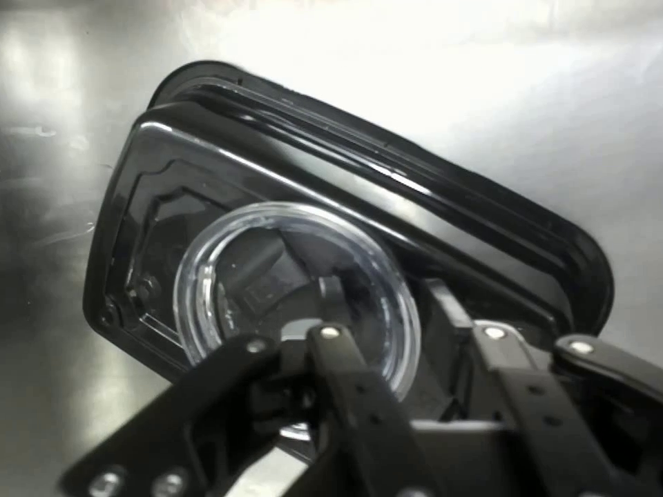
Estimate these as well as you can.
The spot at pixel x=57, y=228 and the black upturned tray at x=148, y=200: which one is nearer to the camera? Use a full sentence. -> When the spot at pixel x=57, y=228 and the black upturned tray at x=148, y=200 are compared by distance to the camera, the closer is the black upturned tray at x=148, y=200.
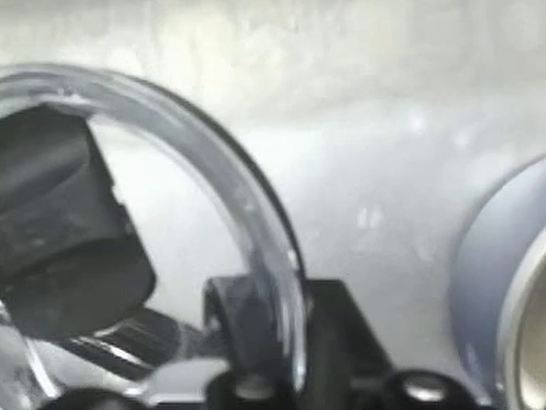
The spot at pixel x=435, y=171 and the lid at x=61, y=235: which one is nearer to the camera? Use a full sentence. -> When the spot at pixel x=435, y=171 and the lid at x=61, y=235 are compared by distance to the camera, the closer is the lid at x=61, y=235.
